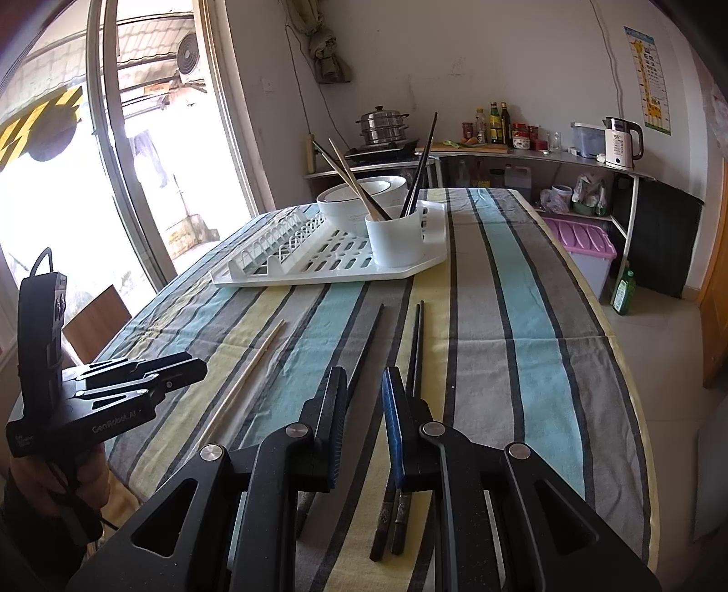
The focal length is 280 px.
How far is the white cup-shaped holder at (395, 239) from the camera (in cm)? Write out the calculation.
Actual span ≈ 6.4 cm
Edges: (370, 242), (422, 232)
Span in the image = √((422 − 370)² + (242 − 232)²) = 53 px
Distance = focal length × actual span / span in the image = 280 × 6.4 / 53 = 33.8 cm
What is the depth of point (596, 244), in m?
0.970
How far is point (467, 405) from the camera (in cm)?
18.3
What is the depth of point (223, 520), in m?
0.049
